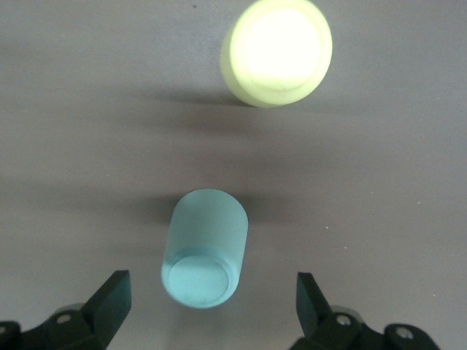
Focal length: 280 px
(1) how far left-right is the light blue cup at (205,248) relative to the hand
Tell me briefly.
Solution: I'd say 0.010 m left.
(2) The light blue cup at (205,248): how far in front of the fingers, along the direction the hand points? Tell me briefly.
Solution: Looks like 0.032 m.
